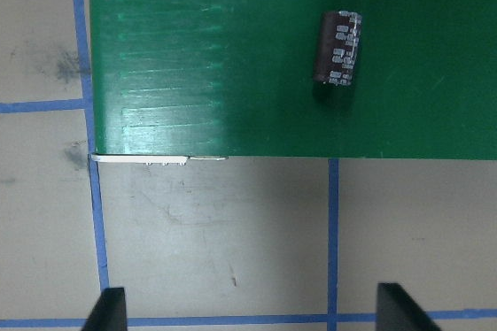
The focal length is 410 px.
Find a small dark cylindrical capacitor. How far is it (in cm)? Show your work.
Location: (340, 28)
Edges: (332, 83), (343, 10)
Apparent size = sqrt((343 - 332)^2 + (83 - 10)^2) = 74 px
Actual size: about 5.4 cm
Depth = focal length * actual size / apparent size = 410 * 5.4 / 74 = 29.9 cm
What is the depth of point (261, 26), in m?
0.329
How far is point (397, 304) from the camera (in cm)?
12.8
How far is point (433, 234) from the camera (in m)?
0.419
